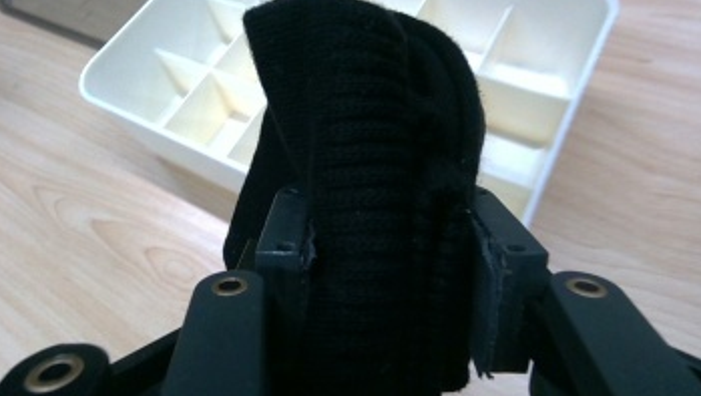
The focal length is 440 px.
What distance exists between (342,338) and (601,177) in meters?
0.263

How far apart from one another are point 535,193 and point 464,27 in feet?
0.566

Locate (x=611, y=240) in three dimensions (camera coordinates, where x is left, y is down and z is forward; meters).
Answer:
(-0.154, 0.025, 0.260)

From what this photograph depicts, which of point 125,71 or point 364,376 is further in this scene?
point 125,71

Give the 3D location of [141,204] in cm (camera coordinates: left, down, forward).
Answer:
(15.6, 0.5, 32.3)

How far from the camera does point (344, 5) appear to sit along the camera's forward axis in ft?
0.243

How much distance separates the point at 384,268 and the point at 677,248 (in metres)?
0.256

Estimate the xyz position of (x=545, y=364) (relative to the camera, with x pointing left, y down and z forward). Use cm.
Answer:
(-3.0, 2.6, 6.9)

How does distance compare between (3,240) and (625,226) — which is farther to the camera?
(3,240)

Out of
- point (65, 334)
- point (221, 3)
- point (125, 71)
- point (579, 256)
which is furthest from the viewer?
point (221, 3)

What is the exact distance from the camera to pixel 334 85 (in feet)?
0.243

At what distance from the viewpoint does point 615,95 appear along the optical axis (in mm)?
303

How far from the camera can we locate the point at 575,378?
57 millimetres

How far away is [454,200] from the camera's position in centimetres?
8.1

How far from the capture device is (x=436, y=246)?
8.0 cm

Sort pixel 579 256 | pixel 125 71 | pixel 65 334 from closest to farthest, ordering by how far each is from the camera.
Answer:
pixel 579 256
pixel 65 334
pixel 125 71

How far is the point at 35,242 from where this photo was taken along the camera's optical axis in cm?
32.3

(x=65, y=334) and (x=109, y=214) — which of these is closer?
(x=65, y=334)

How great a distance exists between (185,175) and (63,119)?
148 millimetres

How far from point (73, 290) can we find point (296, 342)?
0.294m

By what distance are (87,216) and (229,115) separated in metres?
0.132

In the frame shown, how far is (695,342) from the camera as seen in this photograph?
0.757 feet

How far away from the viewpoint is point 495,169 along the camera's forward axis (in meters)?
0.289
